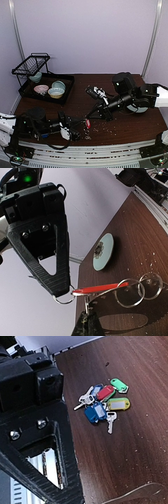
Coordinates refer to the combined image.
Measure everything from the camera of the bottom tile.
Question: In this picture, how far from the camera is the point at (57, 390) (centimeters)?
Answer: around 14.0 cm

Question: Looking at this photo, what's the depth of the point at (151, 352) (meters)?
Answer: around 0.494 m

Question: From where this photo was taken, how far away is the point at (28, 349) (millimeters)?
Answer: around 644 mm

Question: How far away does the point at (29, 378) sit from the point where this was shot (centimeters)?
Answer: around 12.6 cm

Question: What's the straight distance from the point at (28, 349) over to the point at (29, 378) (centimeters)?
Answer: around 58.6 cm

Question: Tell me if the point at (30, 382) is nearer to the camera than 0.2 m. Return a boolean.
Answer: true

